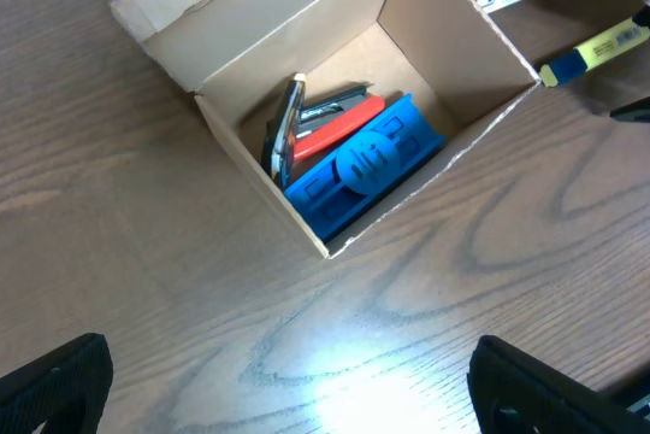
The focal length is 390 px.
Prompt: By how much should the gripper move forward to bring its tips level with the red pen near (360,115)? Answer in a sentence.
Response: The gripper's remaining advance to be level with the red pen near (360,115) is 26.6 cm.

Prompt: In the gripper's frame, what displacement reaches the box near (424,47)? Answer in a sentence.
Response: In gripper coordinates, the offset from the fingertips to the box near (424,47) is 11.7 cm right, 5.7 cm up and 29.3 cm forward.

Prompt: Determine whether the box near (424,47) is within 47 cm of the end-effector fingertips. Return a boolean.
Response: True

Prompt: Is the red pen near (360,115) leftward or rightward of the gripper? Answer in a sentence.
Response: The lateral correction needed for the red pen near (360,115) is to the right.

